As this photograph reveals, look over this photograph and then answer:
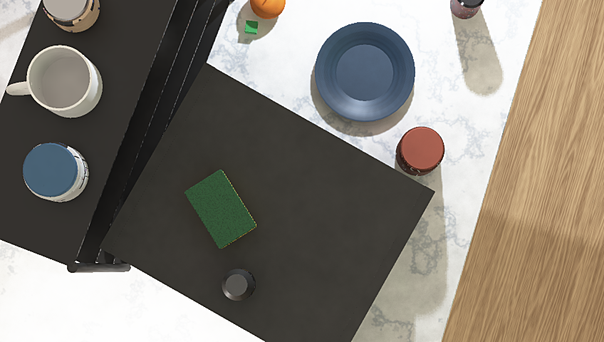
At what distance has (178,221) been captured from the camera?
2397 mm

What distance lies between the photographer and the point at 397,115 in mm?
2923

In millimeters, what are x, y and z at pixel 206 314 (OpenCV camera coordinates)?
(-169, 255, 2906)

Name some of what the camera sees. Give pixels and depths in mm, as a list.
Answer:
- plate (365,71): 2925 mm
- jar (55,172): 2180 mm

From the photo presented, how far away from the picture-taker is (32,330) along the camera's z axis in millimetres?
2908

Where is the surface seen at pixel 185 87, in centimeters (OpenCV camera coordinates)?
(-20.8, -14.8, 292.3)

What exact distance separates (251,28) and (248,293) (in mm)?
747

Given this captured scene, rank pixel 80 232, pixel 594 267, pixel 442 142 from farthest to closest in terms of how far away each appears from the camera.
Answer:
pixel 594 267, pixel 442 142, pixel 80 232

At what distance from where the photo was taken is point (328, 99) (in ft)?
9.54

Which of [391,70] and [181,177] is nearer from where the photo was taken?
[181,177]

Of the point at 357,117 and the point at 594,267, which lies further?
the point at 594,267

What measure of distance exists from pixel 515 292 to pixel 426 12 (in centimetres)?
91.7

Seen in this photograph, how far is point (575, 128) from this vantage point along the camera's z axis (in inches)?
143.36

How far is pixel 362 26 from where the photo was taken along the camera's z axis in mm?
2915

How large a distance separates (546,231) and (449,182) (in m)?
0.77

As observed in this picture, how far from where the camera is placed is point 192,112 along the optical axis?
94.72 inches

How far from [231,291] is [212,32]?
780 mm

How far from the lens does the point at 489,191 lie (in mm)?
3635
